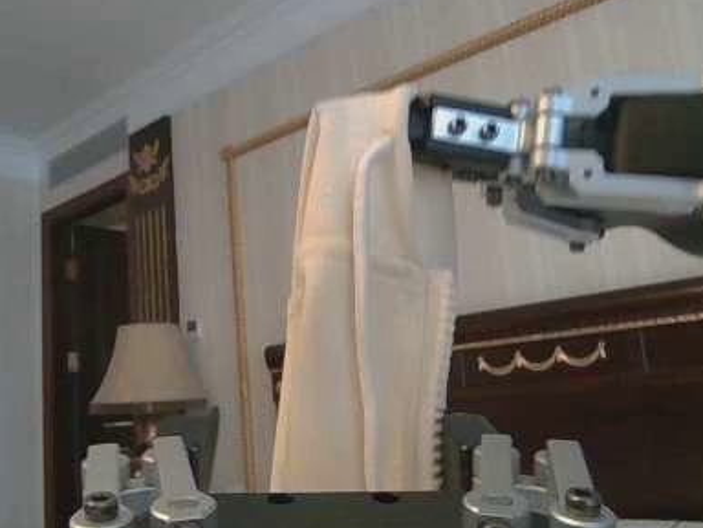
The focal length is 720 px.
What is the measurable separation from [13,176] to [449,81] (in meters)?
2.555

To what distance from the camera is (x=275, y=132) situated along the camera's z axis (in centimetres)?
263.6

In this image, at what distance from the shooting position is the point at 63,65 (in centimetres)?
299.6

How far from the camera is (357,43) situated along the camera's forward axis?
2.434 meters

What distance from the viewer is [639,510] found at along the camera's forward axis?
1.675m

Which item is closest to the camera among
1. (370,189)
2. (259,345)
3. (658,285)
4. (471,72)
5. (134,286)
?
(370,189)

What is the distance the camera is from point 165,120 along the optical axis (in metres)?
3.073

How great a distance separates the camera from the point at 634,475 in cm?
169.9

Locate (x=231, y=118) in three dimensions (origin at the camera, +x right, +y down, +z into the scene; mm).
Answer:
(-473, -571, 2809)

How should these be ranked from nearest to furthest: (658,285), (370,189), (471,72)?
(370,189) < (658,285) < (471,72)

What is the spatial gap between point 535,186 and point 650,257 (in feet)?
5.527

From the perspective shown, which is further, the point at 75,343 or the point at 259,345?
the point at 75,343

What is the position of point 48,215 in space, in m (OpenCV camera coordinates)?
(-1.600, -0.256, 3.676)

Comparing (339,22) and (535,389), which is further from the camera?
(339,22)

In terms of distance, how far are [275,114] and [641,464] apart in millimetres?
1675

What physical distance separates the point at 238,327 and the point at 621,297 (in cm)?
139.4

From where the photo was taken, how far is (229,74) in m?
2.839

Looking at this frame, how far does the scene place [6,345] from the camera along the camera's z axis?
3.479 metres

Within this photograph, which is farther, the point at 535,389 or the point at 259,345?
the point at 259,345

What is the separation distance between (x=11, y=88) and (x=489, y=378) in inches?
98.24

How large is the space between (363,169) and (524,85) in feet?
6.336

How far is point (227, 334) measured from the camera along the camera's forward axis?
2701 millimetres

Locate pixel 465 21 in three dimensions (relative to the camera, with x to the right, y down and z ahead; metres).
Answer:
(0.334, -0.718, 2.177)
